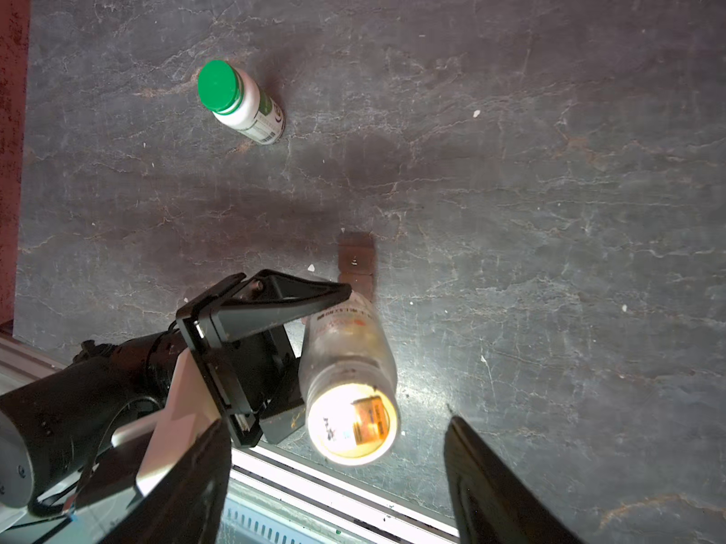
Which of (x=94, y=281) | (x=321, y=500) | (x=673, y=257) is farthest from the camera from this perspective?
(x=94, y=281)

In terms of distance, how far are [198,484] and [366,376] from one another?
71 millimetres

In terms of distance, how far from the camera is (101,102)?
0.401 m

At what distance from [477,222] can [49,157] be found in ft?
2.045

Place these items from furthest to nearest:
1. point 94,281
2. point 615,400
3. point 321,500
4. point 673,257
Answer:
point 94,281 > point 321,500 > point 615,400 > point 673,257

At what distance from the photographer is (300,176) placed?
0.367 m

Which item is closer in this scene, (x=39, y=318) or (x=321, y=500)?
(x=321, y=500)

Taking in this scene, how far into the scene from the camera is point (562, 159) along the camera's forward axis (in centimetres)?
32.4

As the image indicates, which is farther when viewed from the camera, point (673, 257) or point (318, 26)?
point (318, 26)

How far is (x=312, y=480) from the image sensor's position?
15.94 inches

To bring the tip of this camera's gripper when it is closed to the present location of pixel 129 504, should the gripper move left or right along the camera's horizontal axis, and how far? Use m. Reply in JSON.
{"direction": "left", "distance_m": 0.080}

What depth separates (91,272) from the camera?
433mm

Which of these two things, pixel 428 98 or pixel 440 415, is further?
pixel 440 415

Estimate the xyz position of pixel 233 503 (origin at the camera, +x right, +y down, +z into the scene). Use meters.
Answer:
(-0.185, 0.308, 0.425)

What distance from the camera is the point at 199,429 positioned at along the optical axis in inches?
5.35

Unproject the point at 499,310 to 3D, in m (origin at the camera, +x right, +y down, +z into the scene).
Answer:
(0.145, 0.038, 0.348)

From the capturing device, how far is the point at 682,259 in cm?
31.8

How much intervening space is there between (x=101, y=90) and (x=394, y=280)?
1.592ft

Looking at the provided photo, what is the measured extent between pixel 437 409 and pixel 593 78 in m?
0.355

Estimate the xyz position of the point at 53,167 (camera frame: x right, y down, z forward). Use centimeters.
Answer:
(-47.9, -15.1, 42.5)

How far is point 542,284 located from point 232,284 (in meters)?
0.307

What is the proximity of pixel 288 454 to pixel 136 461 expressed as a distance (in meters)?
0.326

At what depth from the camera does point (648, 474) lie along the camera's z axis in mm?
342

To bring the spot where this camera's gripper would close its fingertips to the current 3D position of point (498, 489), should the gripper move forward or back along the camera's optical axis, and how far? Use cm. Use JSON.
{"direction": "back", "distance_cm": 2.5}

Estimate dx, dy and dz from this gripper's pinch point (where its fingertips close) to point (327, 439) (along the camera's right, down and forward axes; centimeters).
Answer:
(-0.5, 1.6, 3.1)

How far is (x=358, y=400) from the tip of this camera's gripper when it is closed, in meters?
0.031

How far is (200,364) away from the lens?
0.613 ft
